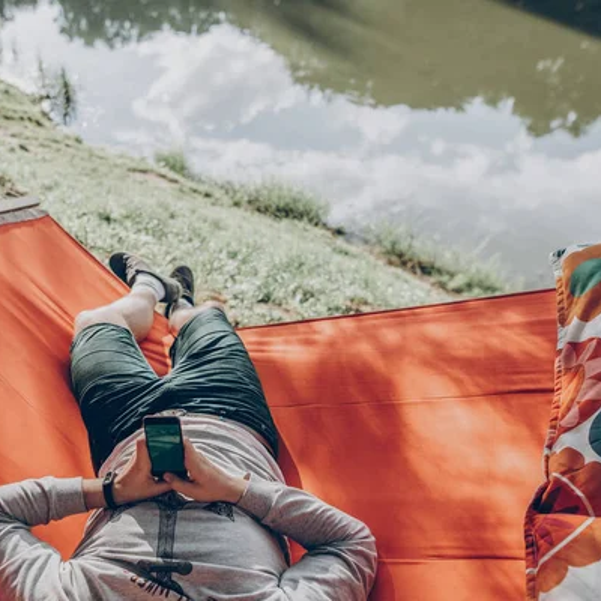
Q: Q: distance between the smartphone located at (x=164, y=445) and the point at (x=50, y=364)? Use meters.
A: The distance is about 0.697 m.
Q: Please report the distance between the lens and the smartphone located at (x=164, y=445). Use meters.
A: It's 1.917 m away.
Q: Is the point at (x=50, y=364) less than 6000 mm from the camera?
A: Yes.
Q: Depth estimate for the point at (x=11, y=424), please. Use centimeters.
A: Its depth is about 226.3 cm.
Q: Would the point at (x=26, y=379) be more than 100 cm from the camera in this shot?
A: Yes.
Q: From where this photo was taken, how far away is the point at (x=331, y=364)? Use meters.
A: That's 2.674 m.
